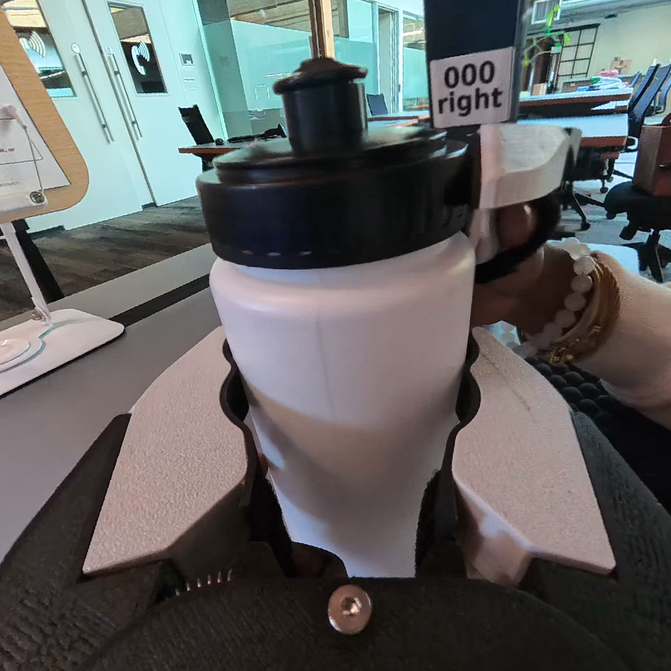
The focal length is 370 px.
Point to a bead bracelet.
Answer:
(579, 293)

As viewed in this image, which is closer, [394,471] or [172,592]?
[172,592]

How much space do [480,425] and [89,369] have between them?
1.467 ft

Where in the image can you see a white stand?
(26,273)

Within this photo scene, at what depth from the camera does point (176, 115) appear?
4.953 metres

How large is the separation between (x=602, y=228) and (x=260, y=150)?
3337 millimetres

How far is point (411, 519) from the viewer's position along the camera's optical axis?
111 millimetres

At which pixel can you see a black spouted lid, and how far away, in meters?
[332,208], 0.068 meters

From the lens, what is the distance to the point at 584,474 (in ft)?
0.224

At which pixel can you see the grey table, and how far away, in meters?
(11, 487), 0.279 meters

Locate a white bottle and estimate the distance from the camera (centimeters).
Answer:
[342, 369], 8.2 centimeters

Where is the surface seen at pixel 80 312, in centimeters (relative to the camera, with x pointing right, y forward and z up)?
(-35.6, 53.9, 3.0)

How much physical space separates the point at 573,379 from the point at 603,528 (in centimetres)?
27.3

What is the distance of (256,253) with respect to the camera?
0.076 metres

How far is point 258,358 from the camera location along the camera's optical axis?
8.8cm

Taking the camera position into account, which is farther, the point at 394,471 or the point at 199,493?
the point at 394,471

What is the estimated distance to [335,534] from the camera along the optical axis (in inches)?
4.37

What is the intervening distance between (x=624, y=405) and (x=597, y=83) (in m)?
6.531

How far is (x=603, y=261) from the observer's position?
0.205 m

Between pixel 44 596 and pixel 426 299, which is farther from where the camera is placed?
pixel 426 299

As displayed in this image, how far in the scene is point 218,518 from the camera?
65mm

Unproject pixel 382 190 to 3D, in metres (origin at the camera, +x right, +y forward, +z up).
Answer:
(0.009, 0.068, 0.026)
